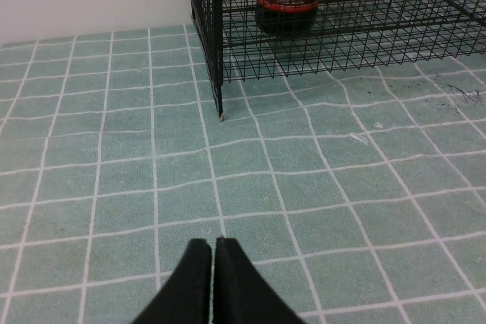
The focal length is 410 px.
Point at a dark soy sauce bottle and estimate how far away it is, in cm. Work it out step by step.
Location: (285, 16)
Edges: (255, 18), (315, 18)
Apparent size = 315 - 255 = 60 px
Physical size ≈ 5.9 cm
Distance = focal length × physical size / apparent size = 410 × 5.9 / 60 = 40.3 cm
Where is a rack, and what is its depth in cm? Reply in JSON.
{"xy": [434, 24], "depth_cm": 50.0}
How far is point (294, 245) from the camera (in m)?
0.27
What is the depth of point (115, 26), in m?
0.53
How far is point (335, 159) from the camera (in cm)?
33.0
